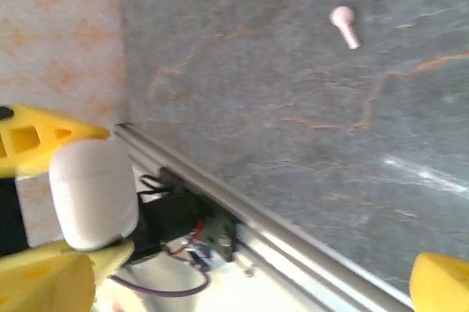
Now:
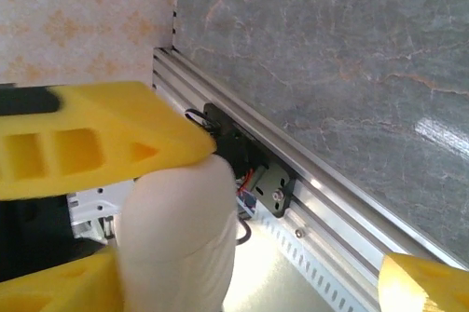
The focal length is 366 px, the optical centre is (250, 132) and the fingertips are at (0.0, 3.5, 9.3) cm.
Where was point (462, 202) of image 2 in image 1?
[350, 217]
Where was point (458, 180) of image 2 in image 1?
[344, 198]
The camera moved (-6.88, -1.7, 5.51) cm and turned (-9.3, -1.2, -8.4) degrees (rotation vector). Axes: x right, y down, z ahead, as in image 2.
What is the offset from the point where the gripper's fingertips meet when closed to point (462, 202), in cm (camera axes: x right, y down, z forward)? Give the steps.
In image 1: (350, 217)
Lens distortion: small
Without the rotation = (350, 217) rotated by (9.3, 1.2, 8.4) degrees = (347, 170)
Disparity in x = 347 - 462 = -115 px
Pixels from centre = 347 - 250 = 97 px
Depth = (focal length · move right - pixels from centre · move ahead) / disparity = (366 · (-6.88) - 97 · 5.51) / (-115) = (-2518.08 - 534.47) / (-115) = -3052.55 / (-115) = 26.5 cm
Right of the camera ≈ 15.5 cm
Down from the camera ≈ 5.1 cm
Offset = (right, down, depth) - fingertips = (15.5, 5.1, 26.5) - (0.0, 3.5, 9.3) = (15.5, 1.6, 17.2) cm
Is that point where the fingertips would close? no
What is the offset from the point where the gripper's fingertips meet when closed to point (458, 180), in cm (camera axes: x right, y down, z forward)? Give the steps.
In image 1: (344, 198)
Lens distortion: small
Without the rotation = (344, 198) rotated by (9.3, 1.2, 8.4) degrees = (344, 152)
Disparity in x = 344 - 458 = -114 px
Pixels from centre = 344 - 250 = 94 px
Depth = (focal length · move right - pixels from centre · move ahead) / disparity = (366 · (-6.88) - 94 · 5.51) / (-114) = (-2518.08 - 517.94) / (-114) = -3036.02 / (-114) = 26.6 cm
Right of the camera = (x - centre x) · depth / focal length = (458 - 250) · 26.6 / 366 = 15.1 cm
Down from the camera = (y - centre y) · depth / focal length = (180 - 132) · 26.6 / 366 = 3.5 cm
Offset = (right, down, depth) - fingertips = (15.1, 3.5, 26.6) - (0.0, 3.5, 9.3) = (15.1, 0.0, 17.3) cm
Is that point where the fingertips would close? no
